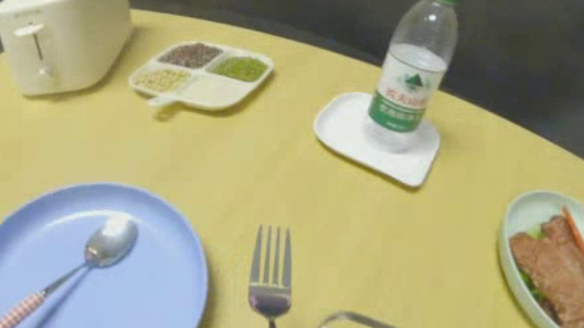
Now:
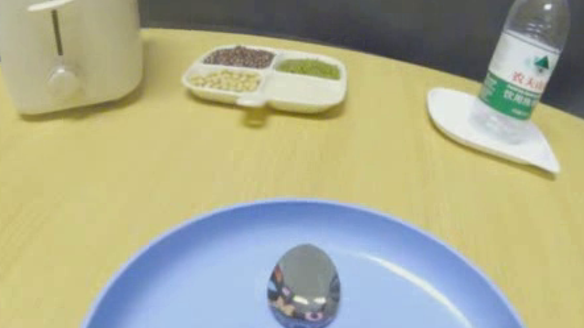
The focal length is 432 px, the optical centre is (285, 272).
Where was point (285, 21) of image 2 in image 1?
[276, 12]
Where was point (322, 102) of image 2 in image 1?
[219, 104]
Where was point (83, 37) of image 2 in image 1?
[55, 49]
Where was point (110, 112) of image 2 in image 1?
[78, 97]
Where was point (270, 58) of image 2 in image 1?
[213, 57]
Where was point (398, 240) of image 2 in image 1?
[177, 223]
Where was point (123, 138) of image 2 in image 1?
[75, 123]
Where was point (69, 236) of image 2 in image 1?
[15, 191]
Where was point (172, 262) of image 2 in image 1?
[45, 218]
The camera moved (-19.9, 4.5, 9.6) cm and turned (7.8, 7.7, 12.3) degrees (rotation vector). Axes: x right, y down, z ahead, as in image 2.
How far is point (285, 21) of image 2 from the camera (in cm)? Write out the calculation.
In image 1: (276, 12)
Lens distortion: too large to triangulate
Depth by eye ≈ 55.6 cm
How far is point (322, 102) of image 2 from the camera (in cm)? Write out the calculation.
In image 1: (219, 104)
Lens distortion: too large to triangulate
Depth by eye ≈ 34.8 cm
